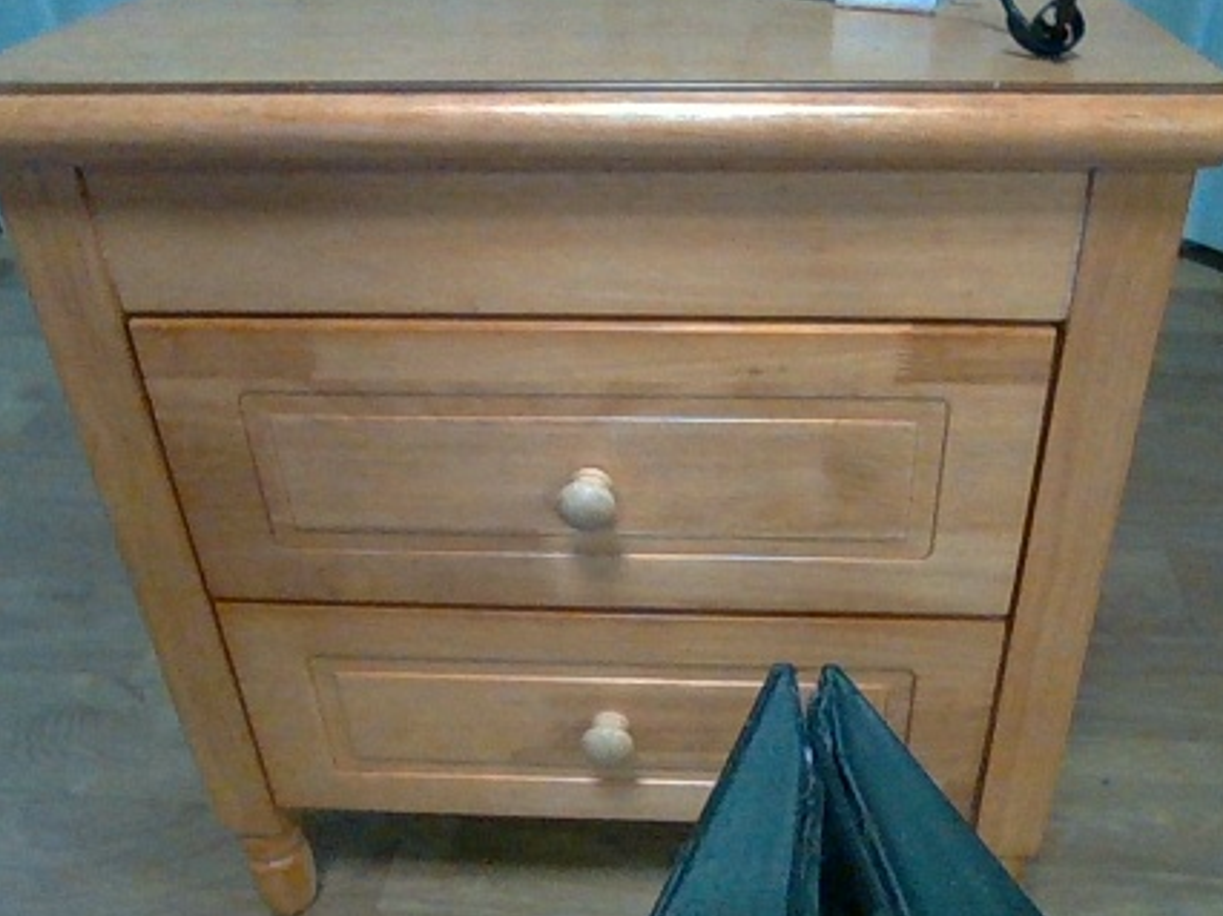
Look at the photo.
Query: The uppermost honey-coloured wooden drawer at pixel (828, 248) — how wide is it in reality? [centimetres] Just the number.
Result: 5.6
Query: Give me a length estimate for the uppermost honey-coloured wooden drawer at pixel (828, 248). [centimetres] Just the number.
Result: 37.4
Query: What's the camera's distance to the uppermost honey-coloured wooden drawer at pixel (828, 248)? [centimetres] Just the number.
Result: 43.4
